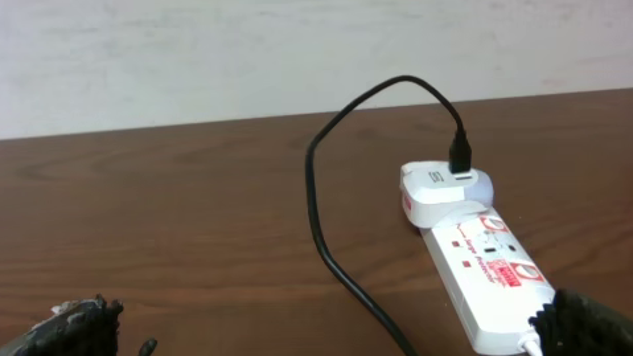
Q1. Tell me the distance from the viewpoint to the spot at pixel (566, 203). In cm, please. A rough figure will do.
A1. That's 41 cm.

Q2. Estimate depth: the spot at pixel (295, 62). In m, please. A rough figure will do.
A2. The depth is 0.59 m.

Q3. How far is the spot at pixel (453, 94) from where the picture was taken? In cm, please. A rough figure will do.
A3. About 63 cm from the camera.

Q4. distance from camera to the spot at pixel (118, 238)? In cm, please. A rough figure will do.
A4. 40 cm, roughly.

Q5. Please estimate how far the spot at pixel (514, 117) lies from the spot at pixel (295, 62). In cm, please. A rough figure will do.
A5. Estimated: 31 cm.

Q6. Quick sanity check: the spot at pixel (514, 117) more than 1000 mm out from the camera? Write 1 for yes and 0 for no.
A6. 0

